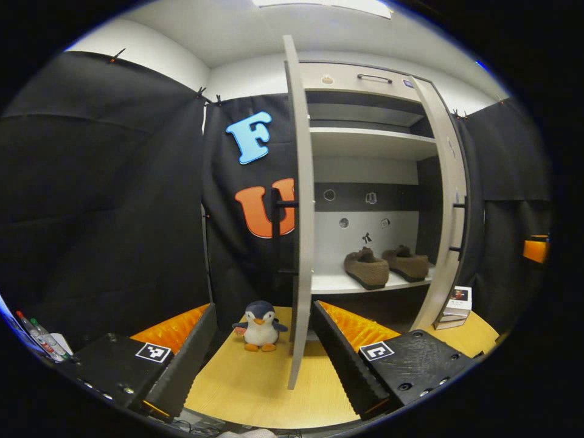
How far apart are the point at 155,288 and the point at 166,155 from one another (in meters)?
0.70

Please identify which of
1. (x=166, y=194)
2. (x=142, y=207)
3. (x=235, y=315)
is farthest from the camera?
(x=235, y=315)

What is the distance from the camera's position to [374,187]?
2.446 feet

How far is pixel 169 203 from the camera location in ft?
2.51

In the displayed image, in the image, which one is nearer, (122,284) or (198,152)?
(122,284)

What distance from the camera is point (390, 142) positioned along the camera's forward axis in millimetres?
503

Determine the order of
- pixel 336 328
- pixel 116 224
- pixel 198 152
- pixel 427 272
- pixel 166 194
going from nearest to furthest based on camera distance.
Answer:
pixel 336 328
pixel 427 272
pixel 116 224
pixel 166 194
pixel 198 152

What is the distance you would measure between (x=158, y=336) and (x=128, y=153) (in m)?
0.81

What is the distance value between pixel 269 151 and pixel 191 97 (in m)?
0.60

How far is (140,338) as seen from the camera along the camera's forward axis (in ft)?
0.21

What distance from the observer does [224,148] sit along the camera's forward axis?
1011 mm

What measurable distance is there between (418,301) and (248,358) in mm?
709

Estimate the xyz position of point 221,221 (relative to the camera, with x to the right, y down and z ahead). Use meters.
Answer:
(-0.391, 0.017, 1.032)

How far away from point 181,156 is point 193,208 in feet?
1.05

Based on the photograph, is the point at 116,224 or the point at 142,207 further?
the point at 142,207

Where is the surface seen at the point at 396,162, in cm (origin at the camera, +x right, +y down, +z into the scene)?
(46.2, -27.9, 73.0)

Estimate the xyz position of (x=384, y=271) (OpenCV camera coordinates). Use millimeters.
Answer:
(244, 150, 447)

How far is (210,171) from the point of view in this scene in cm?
100.1

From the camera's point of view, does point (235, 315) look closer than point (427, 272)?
No

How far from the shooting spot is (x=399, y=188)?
738 millimetres

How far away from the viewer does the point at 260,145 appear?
3.357 ft

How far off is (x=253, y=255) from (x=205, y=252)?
29.8cm

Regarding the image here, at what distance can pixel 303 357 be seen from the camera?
49.7cm
